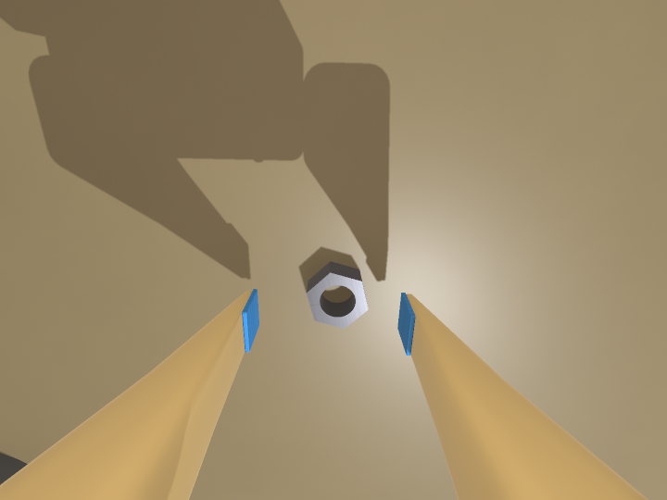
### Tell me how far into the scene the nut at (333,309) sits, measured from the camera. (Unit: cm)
16.0 cm

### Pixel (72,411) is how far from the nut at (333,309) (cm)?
16.5 cm

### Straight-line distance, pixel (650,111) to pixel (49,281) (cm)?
28.0 cm

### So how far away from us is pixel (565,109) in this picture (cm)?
13.7 cm

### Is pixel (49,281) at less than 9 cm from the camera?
no

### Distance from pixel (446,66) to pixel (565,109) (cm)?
5.3 cm

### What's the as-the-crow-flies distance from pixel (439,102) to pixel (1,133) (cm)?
18.2 cm

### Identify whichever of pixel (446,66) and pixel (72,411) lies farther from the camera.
pixel (72,411)

